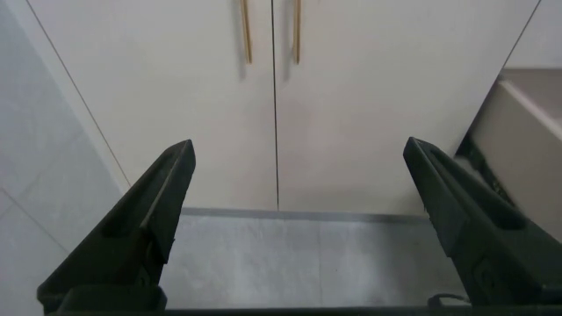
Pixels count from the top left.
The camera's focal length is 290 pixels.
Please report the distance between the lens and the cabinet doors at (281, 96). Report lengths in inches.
about 22.9 inches

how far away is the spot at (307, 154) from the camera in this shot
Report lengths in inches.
about 27.2 inches

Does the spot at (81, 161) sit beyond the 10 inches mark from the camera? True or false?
true

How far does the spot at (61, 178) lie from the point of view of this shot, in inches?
about 24.2 inches

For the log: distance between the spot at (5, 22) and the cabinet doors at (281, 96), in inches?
about 19.4 inches

